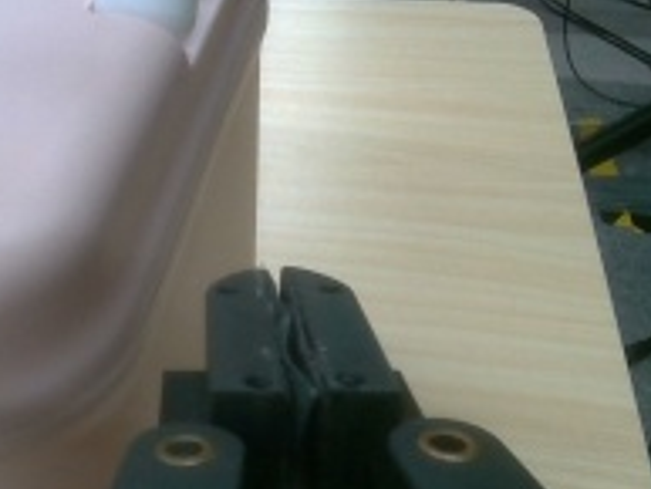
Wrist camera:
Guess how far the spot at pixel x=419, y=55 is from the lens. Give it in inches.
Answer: 17 in
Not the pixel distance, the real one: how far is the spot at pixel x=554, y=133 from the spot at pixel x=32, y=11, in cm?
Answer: 31 cm
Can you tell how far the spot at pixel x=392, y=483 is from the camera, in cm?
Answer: 7 cm
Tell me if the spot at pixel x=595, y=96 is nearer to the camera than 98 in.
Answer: Yes
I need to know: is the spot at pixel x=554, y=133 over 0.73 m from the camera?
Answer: No
